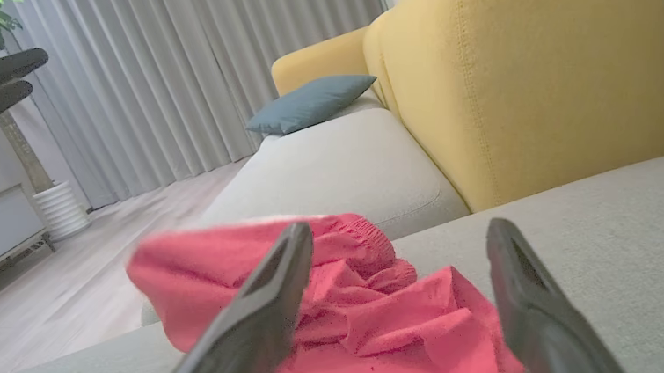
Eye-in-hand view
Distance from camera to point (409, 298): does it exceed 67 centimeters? no
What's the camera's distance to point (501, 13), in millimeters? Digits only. 516
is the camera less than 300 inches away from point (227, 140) yes
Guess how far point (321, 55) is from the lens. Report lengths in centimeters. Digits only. 281
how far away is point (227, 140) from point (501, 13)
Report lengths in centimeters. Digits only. 354
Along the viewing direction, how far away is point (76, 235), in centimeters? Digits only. 325
